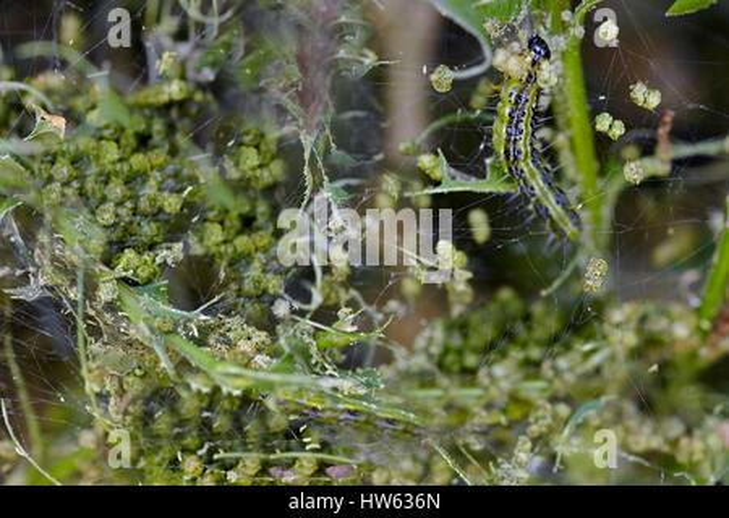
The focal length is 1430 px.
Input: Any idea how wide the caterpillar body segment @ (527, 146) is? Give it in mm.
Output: 6mm
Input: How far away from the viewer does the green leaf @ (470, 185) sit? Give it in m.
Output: 0.199m
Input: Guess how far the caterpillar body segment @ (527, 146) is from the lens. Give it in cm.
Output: 19.9cm
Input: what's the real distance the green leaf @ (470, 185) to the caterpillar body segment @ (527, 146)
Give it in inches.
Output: 0.4in
